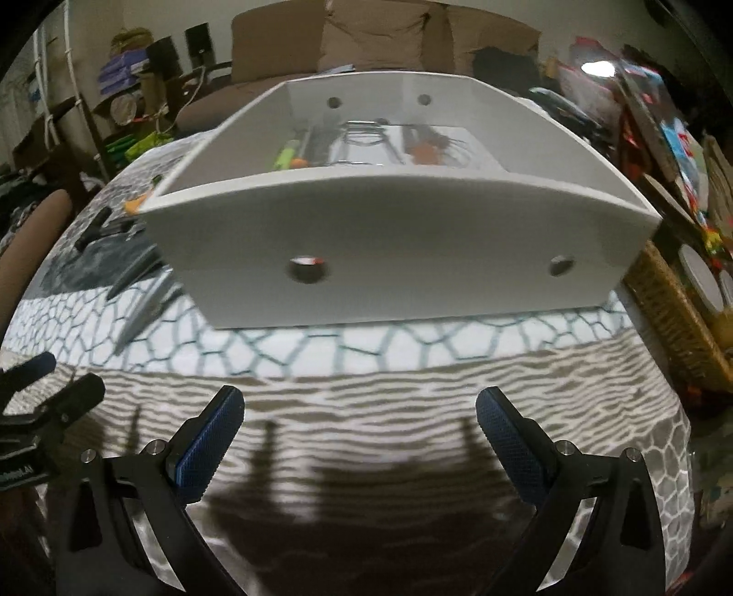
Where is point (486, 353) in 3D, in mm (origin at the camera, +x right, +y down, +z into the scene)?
(81, 31, 166)

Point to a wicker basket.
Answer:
[674,312]

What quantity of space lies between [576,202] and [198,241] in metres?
0.187

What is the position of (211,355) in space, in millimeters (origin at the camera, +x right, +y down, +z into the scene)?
(-99, 34, 168)

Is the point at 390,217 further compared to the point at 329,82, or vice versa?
the point at 329,82

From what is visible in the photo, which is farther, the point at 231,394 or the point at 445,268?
the point at 445,268

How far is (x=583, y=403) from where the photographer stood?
0.137m

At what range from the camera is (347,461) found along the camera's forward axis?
0.130 metres

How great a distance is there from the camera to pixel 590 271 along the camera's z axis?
14.3cm

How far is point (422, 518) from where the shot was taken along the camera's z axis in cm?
11.0

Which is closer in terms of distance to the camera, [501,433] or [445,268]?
[501,433]

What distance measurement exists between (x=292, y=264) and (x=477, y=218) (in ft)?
0.296

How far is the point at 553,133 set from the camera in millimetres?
193

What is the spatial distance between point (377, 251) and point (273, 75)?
63.29 inches

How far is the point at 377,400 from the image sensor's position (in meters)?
0.151

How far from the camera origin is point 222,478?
120mm

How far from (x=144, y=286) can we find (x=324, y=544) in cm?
25.3

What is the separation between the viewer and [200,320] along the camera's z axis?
185mm
